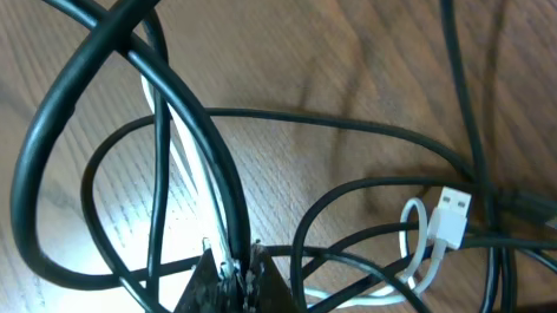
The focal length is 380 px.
object width the small white plug seen at (447, 227):
0.015 m.
